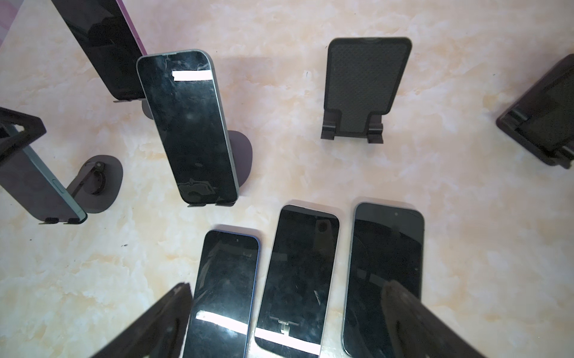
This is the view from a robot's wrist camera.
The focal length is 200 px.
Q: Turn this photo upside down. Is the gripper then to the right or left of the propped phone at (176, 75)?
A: left
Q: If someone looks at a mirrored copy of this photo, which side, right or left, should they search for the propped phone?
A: right
